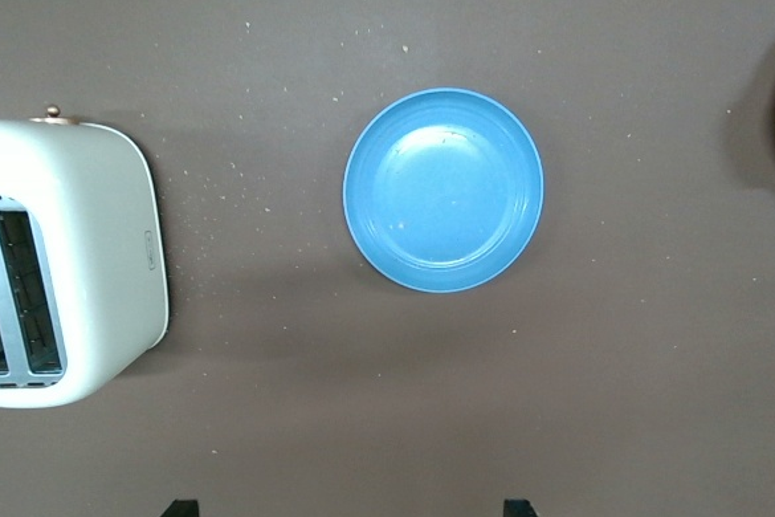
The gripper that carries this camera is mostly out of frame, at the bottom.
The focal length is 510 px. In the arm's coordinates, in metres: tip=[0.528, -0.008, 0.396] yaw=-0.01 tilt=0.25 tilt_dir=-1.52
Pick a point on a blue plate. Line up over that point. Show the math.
Blue plate: at (444, 171)
Where the gripper would land: (368, 254)
Gap right in the picture ~ 0.079 m
Gap up in the picture ~ 0.078 m
Picture right, in the arm's axes = (cos(yaw), sin(yaw)) = (cos(-0.01), sin(-0.01)) = (1.000, -0.010)
Picture up, in the arm's axes = (-sin(yaw), cos(yaw)) = (0.010, 1.000)
Move = gap right * picture right + gap up * picture up = 0.079 * (1.000, -0.010) + 0.078 * (0.010, 1.000) = (0.080, 0.077) m
New position = tip + move = (0.528, -0.008) + (0.080, 0.077) = (0.608, 0.069) m
Distance to move = sqrt(0.080**2 + 0.077**2) = 0.111 m
Lined up already (within 0.02 m)? 0.111 >= 0.02, so no
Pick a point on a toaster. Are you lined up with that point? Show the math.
Toaster: at (61, 273)
Where the gripper would land: (368, 254)
Gap right in the picture ~ -0.226 m
Gap up in the picture ~ 0.023 m (measured in the arm's xy plane; from this camera angle, the point appears below the landing spot)
Picture right, in the arm's axes = (cos(yaw), sin(yaw)) = (cos(-0.01), sin(-0.01)) = (1.000, -0.010)
Picture up, in the arm's axes = (-sin(yaw), cos(yaw)) = (0.010, 1.000)
Move = gap right * picture right + gap up * picture up = -0.226 * (1.000, -0.010) + 0.023 * (0.010, 1.000) = (-0.226, 0.025) m
New position = tip + move = (0.528, -0.008) + (-0.226, 0.025) = (0.302, 0.017) m
Distance to move = sqrt((-0.226)**2 + 0.025**2) = 0.227 m
Lined up (within 0.02 m)? 0.227 >= 0.02, so no
